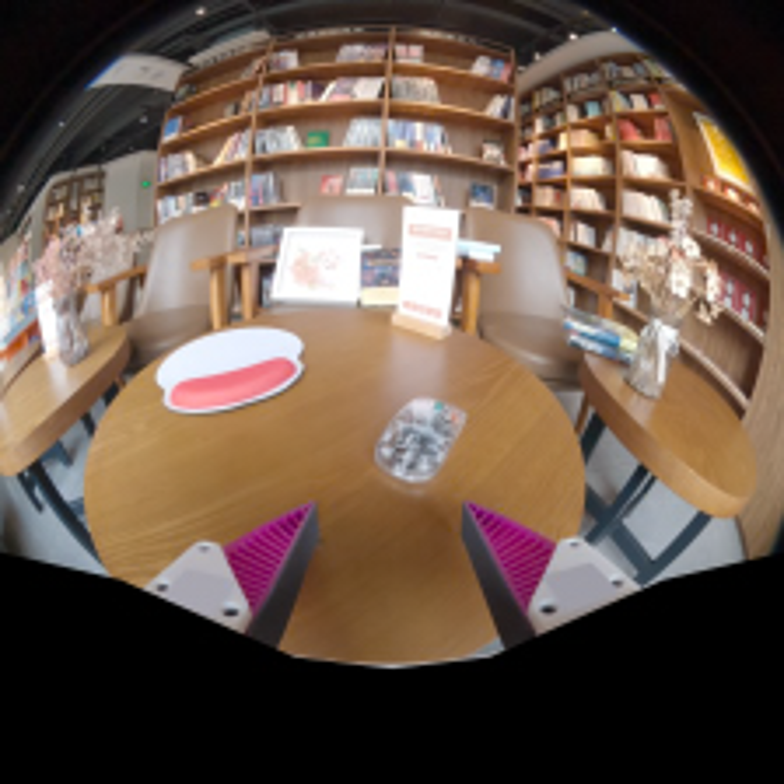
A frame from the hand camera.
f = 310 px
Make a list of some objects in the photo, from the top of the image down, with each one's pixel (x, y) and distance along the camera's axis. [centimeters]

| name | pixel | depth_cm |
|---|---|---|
| book | [316, 138] | 153.1 |
| book | [362, 180] | 159.0 |
| book | [330, 183] | 178.4 |
| book | [481, 194] | 174.9 |
| brown leather chair | [379, 218] | 102.5 |
| framed picture | [316, 264] | 98.2 |
| white sign stand | [425, 264] | 48.4 |
| book | [379, 267] | 99.2 |
| brown leather chair | [519, 306] | 109.7 |
| brown leather chair | [173, 309] | 96.5 |
| book | [621, 337] | 53.4 |
| book | [575, 341] | 54.5 |

